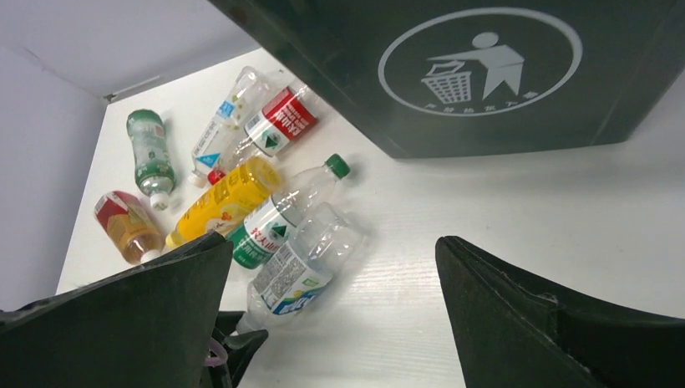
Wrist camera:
Query: Is point (232, 104) farther from the camera than point (334, 261), or is it the other way around?
Result: point (232, 104)
Query: Is point (359, 13) more distant from the camera than 10 centimetres? Write 1 for yes and 0 for no.
Result: 1
Query: In this image, which is closer: point (165, 172) or point (93, 69)?
Result: Point (165, 172) is nearer.
Query: Quick one: depth of point (215, 85)?
Result: Somewhere near 69.5 centimetres.
